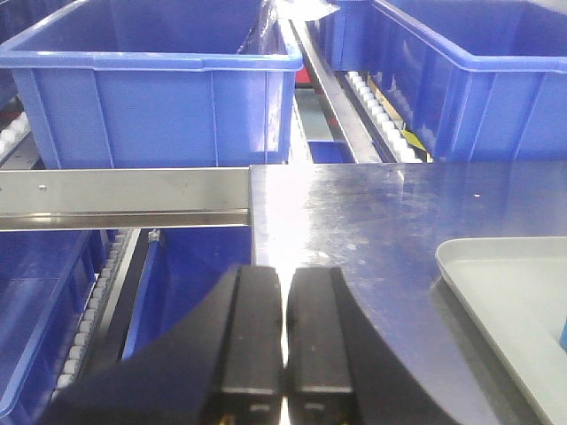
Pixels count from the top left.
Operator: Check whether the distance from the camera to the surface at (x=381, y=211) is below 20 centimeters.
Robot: no
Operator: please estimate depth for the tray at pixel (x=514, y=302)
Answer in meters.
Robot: 0.330 meters
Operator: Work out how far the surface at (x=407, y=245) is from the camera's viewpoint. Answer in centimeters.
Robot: 41.0 centimeters
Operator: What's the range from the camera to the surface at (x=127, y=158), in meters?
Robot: 0.569 meters
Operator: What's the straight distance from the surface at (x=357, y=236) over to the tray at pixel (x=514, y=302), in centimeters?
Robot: 14.2 centimeters
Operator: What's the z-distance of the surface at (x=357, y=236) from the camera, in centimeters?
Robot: 42.2 centimeters
